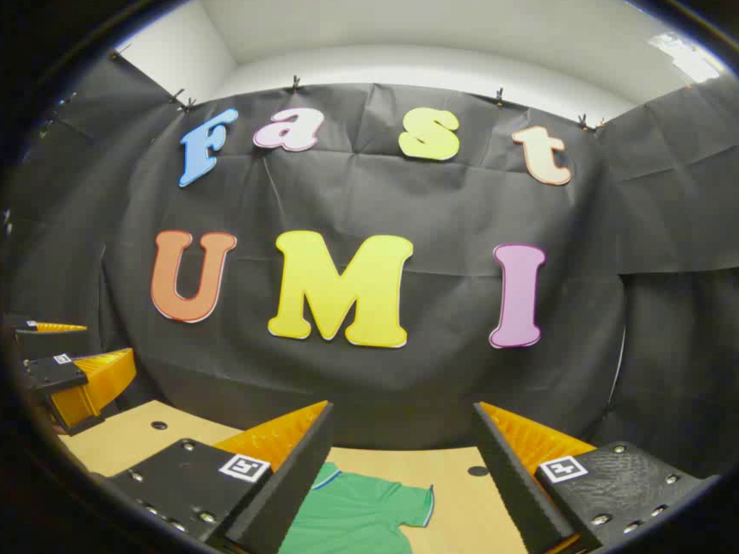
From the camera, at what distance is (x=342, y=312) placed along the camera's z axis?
67.6 cm

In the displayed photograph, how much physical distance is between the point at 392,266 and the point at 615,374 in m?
0.831

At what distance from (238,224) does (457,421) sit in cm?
87.2

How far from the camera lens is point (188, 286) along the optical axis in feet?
2.250

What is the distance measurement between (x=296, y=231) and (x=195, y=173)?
1.667 feet

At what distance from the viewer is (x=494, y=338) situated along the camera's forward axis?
24.97 inches

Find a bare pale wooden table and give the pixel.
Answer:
(454, 482)

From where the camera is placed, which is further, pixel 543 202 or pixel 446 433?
pixel 543 202

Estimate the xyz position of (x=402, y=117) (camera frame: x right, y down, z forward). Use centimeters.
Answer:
(9.4, -63.7, 81.5)

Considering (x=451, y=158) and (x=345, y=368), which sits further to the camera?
(x=451, y=158)

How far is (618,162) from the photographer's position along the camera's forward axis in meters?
0.618

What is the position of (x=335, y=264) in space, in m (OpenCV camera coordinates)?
(-0.086, -0.036, 0.702)

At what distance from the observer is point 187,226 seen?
2.365 feet

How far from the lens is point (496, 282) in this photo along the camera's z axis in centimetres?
66.4

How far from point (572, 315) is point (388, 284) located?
1.792ft

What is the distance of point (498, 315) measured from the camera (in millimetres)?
647

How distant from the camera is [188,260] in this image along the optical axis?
69.9 cm

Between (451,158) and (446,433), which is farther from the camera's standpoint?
(451,158)
